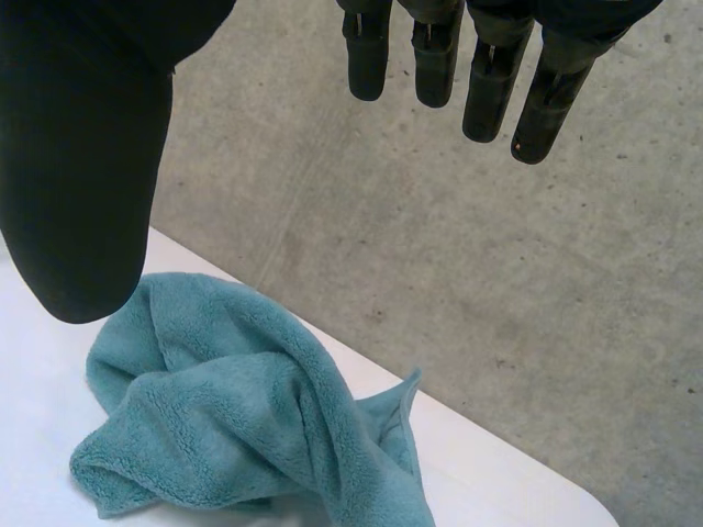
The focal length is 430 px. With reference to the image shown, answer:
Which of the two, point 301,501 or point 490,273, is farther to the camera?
point 490,273

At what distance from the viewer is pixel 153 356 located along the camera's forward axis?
387 mm

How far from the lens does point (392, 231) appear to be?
68.5 cm

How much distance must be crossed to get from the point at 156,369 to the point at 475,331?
46.6 cm

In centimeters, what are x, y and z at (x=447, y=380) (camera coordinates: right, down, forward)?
(16.0, 19.3, 69.3)

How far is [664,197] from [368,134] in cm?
42.0

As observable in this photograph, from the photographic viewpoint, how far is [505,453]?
648 millimetres

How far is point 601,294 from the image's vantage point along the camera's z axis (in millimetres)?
614

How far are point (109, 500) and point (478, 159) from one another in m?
0.59

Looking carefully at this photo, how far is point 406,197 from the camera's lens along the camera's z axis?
26.46 inches

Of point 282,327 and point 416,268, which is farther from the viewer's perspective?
point 416,268

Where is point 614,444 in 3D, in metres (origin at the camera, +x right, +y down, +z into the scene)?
(0.397, 0.274, 0.636)

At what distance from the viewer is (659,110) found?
1.850 ft

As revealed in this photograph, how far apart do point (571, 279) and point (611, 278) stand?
0.05 meters

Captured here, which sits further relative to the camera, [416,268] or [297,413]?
[416,268]

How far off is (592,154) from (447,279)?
0.874 ft

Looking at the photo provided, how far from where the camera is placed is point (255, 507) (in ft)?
1.22

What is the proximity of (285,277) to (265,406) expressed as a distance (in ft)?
1.44

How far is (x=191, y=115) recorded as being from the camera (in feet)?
2.48

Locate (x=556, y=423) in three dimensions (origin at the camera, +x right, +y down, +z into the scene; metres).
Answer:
(0.318, 0.250, 0.655)

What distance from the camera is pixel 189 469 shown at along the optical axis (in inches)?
12.49
